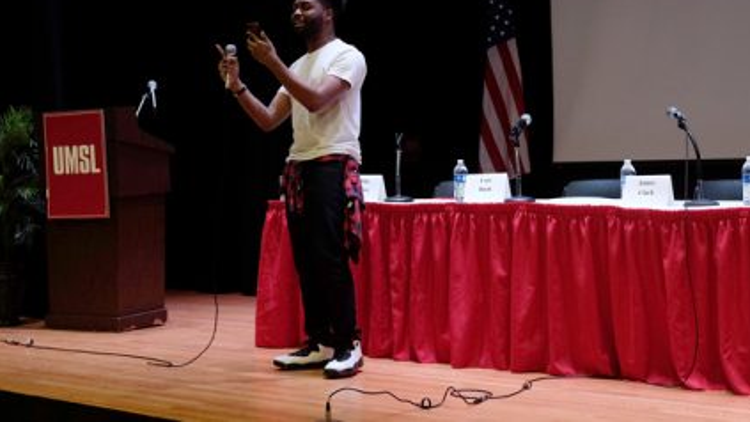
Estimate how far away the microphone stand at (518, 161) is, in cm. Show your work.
Opposite edges: (518, 120), (525, 201)
True span ≈ 34.1 cm
Apparent span = sqrt((525 - 518)^2 + (201 - 120)^2) = 81 px
Focal length ≈ 980 px
Depth = focal length * true span / apparent span = 980 * 34.1 / 81 = 412.6 cm
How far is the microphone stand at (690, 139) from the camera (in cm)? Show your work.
Opposite edges: (684, 119), (690, 207)
True span ≈ 33.1 cm
Apparent span = sqrt((690 - 684)^2 + (207 - 119)^2) = 88 px
Depth = focal length * true span / apparent span = 980 * 33.1 / 88 = 368.6 cm
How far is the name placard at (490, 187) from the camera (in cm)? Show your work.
Opposite edges: (463, 189), (510, 189)
True span ≈ 19.8 cm
Apparent span = 510 - 463 = 47 px
Depth = focal length * true span / apparent span = 980 * 19.8 / 47 = 412.9 cm
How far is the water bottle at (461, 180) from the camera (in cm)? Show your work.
Opposite edges: (460, 158), (460, 202)
True span ≈ 18.9 cm
Apparent span = 202 - 158 = 44 px
Depth = focal length * true span / apparent span = 980 * 18.9 / 44 = 421.0 cm
